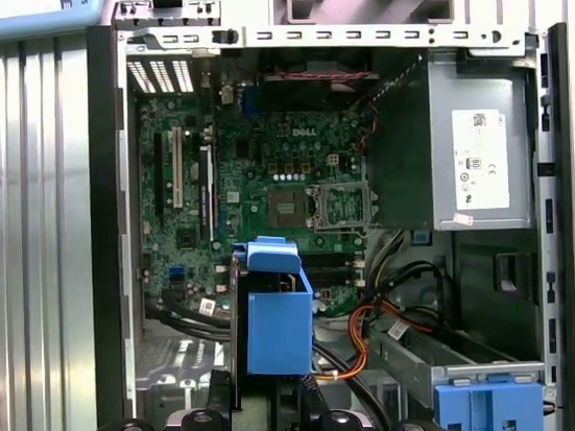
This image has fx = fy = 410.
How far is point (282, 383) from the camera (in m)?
0.135
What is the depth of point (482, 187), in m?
0.320
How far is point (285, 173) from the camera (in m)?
0.454
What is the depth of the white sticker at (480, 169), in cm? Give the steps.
True size ≈ 7.7 cm
Endpoints: (478, 111), (483, 209)
Apparent size = √((483 - 478)² + (209 - 111)²) = 98 px
Distance from the camera = focal length × true size / apparent size = 410 × 7.7 / 98 = 32.2 cm
